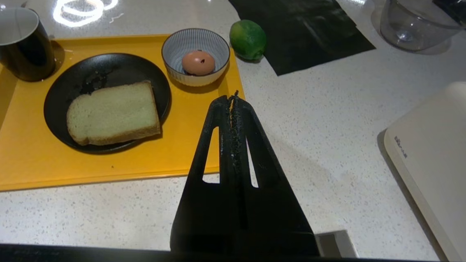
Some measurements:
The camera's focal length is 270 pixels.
<question>Would pushing the white appliance at (x=425, y=139) to the right, as seen from the camera, move it toward the mug at (x=10, y=31)?</question>
<answer>no</answer>
<question>Was the camera aimed too far left to have the mug at (x=10, y=31) centred?</question>
<answer>no</answer>
<question>If every pixel's x were replaced by width minus x, which side would the tray at (x=13, y=156) land on, left or right?</question>
<answer>right</answer>
